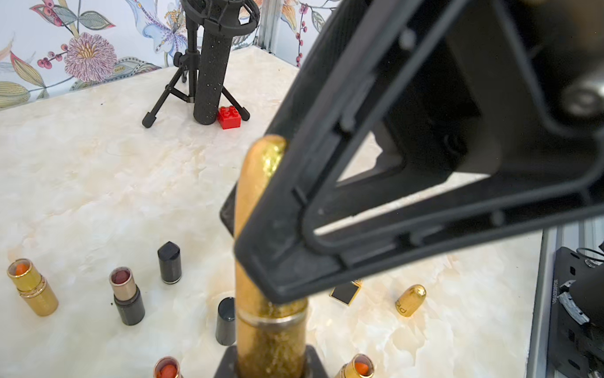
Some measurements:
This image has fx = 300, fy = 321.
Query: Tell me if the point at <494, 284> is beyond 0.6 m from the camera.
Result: No
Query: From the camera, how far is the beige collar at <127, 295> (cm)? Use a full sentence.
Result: The beige collar at <127, 295> is at a depth of 22.5 cm.
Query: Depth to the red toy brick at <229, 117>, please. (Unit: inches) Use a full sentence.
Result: From where the picture was taken, the red toy brick at <229, 117> is about 19.3 in away.
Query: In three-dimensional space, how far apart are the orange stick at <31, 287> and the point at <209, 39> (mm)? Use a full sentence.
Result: Going straight from the orange stick at <31, 287> to the point at <209, 39> covers 320 mm.
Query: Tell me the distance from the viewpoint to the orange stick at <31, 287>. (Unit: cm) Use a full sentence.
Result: The z-distance from the camera to the orange stick at <31, 287> is 21.3 cm.
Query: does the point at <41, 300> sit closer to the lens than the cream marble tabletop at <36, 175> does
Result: Yes
